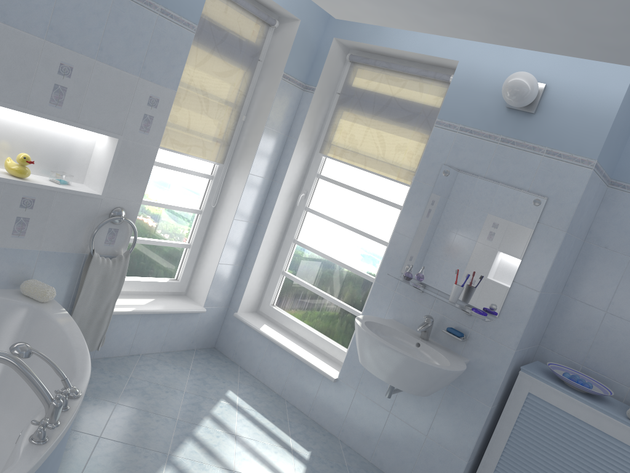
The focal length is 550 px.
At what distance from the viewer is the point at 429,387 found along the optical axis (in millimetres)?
2716

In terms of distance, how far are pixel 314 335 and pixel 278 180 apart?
1.13 meters

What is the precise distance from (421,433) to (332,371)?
71 cm

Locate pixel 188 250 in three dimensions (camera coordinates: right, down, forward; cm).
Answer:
(-89, 10, 384)

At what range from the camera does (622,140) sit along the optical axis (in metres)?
2.99

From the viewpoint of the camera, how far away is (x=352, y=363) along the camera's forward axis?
3.41m

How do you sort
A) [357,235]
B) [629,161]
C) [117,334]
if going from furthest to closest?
[357,235] → [117,334] → [629,161]

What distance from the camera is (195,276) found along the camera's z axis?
12.9ft

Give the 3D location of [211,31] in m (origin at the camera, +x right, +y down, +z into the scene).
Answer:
(-0.63, -1.24, 3.30)

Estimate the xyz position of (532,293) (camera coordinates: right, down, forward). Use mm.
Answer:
(1127, 295, 2828)

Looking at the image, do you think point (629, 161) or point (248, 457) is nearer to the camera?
point (248, 457)

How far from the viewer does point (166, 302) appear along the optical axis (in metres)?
3.70

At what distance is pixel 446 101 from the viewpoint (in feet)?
10.5

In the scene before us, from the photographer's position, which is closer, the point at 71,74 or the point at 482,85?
the point at 71,74

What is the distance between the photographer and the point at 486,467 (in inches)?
117

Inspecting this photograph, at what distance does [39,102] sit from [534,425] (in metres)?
2.93

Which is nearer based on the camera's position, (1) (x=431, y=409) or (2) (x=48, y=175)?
(2) (x=48, y=175)

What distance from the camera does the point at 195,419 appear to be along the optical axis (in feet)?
9.99

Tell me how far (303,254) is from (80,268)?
155cm

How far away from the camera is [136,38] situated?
2.78 metres

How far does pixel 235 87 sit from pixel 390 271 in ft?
5.16

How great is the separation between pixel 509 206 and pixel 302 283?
1603mm

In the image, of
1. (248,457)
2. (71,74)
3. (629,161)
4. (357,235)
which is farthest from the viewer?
(357,235)
